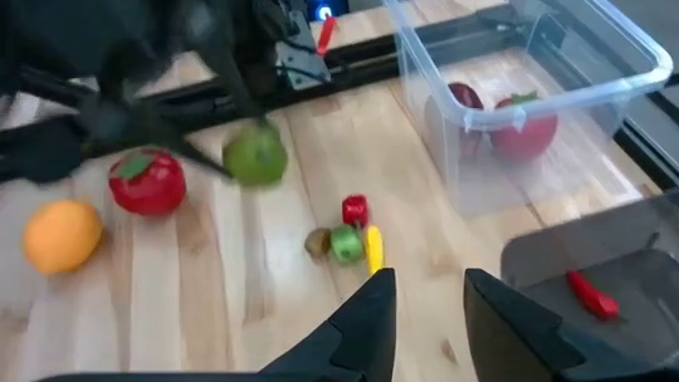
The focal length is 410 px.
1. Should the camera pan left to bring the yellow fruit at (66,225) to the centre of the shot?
yes
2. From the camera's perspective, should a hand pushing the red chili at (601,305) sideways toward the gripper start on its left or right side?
right
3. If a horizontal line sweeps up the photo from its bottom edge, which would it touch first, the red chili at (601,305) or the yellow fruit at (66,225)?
the red chili
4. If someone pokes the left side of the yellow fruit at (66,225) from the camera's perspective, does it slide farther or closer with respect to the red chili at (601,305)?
closer
